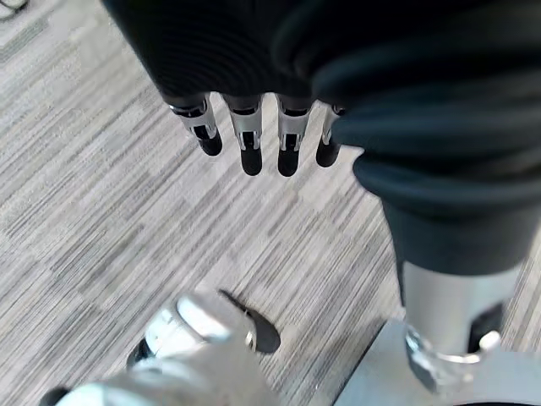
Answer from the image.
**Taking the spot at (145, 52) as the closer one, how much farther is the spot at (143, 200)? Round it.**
19 inches

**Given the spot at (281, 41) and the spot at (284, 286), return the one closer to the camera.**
the spot at (281, 41)

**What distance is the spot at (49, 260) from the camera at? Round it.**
20 inches

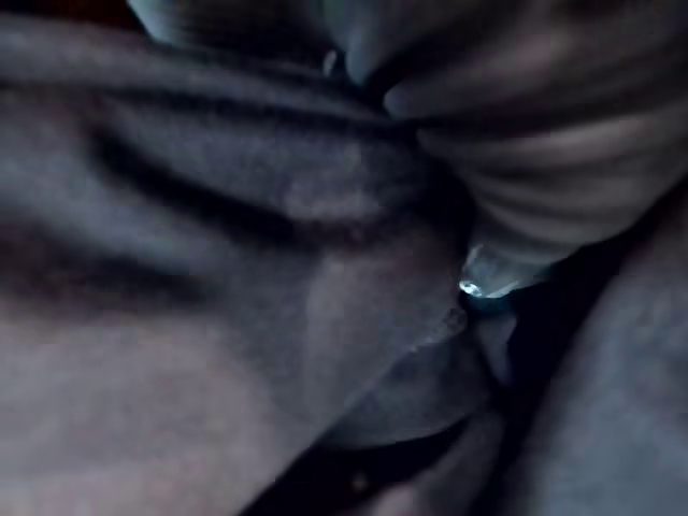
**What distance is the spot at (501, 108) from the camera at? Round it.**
3 inches

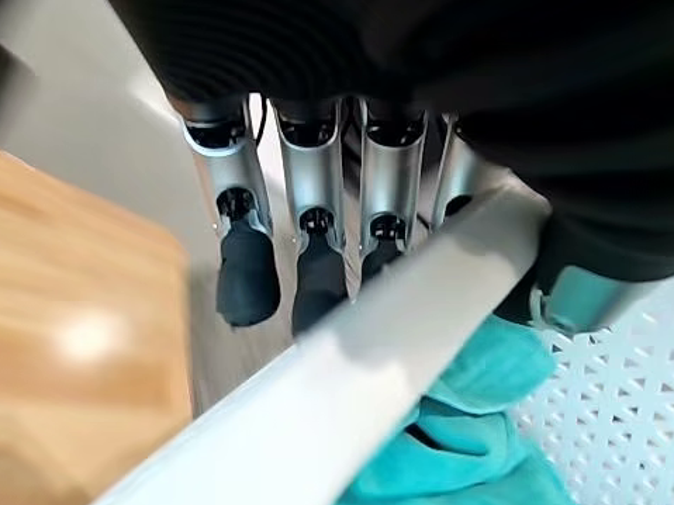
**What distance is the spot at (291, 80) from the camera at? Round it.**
3 inches

